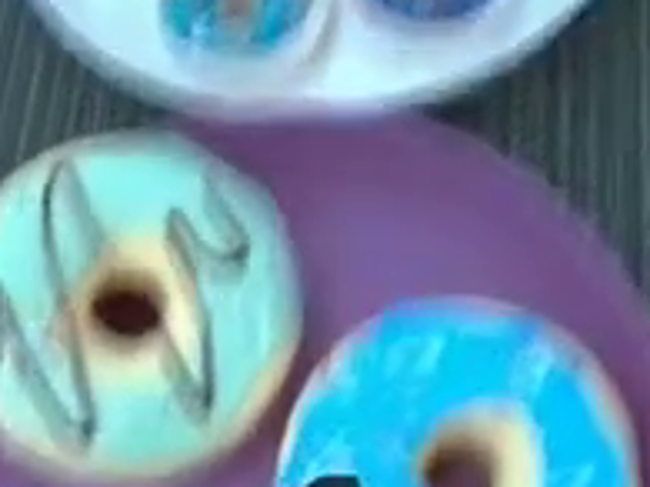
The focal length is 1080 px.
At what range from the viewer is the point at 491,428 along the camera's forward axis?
238 millimetres

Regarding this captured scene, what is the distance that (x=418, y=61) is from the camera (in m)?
0.30

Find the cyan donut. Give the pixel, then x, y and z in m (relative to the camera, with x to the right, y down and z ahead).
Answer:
(461, 478), at (0.032, 0.055, 0.246)

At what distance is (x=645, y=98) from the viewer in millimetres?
302

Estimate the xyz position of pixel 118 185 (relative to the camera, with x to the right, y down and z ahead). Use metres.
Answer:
(-0.048, -0.013, 0.265)

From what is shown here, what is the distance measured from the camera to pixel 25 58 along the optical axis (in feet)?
1.12

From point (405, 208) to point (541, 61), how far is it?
0.214 ft

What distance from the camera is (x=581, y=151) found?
0.30 m

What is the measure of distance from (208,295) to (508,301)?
0.07 m

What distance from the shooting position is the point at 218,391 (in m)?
0.25

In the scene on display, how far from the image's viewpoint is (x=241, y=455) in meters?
0.27

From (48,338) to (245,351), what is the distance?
45 millimetres

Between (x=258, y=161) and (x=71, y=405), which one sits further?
(x=258, y=161)

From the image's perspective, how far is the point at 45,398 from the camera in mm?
252

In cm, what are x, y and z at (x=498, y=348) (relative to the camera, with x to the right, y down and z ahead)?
(4.0, 2.4, 24.4)

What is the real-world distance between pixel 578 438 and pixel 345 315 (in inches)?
2.98
